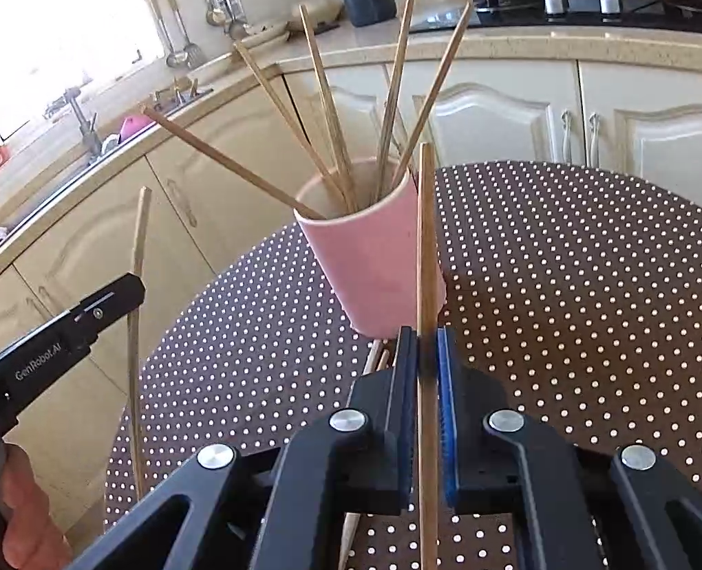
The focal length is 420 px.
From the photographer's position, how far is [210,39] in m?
1.37

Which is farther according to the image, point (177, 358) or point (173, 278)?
point (173, 278)

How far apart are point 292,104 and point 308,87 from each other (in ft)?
0.38

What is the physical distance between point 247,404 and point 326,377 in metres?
0.07

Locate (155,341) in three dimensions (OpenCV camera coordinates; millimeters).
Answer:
(-536, 164, 1070)

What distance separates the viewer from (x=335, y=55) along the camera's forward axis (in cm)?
83.5

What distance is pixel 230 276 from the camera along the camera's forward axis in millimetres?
459

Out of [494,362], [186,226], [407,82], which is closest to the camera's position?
[494,362]

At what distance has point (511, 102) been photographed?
0.62 metres

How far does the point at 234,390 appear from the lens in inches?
13.09

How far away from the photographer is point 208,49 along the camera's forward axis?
138.4 centimetres

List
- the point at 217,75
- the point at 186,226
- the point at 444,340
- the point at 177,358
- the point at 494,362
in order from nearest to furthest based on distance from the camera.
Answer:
the point at 444,340 < the point at 494,362 < the point at 177,358 < the point at 186,226 < the point at 217,75

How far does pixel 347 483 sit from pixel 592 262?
290 mm

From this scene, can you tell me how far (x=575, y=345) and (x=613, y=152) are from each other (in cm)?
44.6

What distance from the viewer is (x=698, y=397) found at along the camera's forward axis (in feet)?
0.60

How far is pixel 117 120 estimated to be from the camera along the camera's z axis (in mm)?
1266

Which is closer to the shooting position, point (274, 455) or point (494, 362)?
point (274, 455)

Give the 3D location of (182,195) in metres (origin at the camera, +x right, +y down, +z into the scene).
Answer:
(-0.431, -0.209, 0.994)

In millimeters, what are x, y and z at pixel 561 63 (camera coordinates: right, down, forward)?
(297, -318, 496)

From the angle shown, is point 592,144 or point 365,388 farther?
point 592,144

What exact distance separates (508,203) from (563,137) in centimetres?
32.0

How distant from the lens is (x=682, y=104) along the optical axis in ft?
1.30

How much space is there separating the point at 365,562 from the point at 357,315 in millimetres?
173
